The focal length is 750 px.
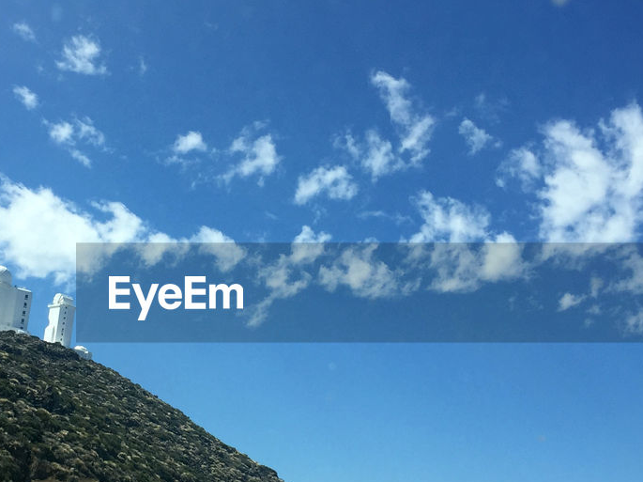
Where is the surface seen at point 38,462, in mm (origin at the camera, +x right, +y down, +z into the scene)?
(-22366, 17544, 56434)

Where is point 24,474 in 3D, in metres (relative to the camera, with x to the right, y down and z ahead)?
(-23.05, 18.10, 55.26)

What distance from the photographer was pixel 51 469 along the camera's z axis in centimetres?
5628

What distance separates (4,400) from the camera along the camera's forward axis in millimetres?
64549

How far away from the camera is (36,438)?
196ft

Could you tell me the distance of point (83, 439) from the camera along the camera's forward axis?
64339 millimetres

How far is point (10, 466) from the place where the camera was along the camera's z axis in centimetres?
5447

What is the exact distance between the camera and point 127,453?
6785 cm

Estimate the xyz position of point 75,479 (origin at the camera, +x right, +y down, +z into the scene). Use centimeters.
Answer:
(-1908, 1851, 5546)

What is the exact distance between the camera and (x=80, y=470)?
2278 inches

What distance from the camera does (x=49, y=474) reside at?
55.9m

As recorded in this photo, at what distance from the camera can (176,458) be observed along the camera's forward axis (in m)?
76.7
